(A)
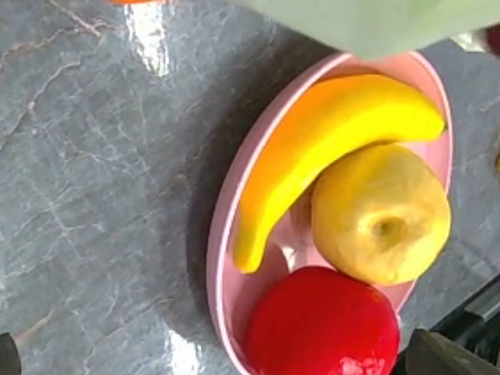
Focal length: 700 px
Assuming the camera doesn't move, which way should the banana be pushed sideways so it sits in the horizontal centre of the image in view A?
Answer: left
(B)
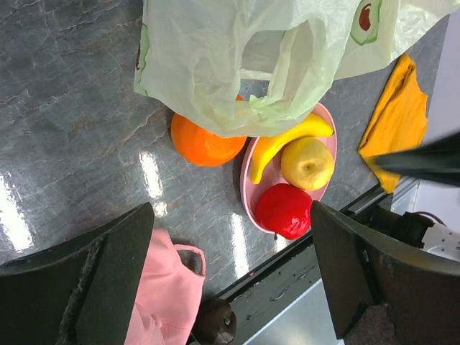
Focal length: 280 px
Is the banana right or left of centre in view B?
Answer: right
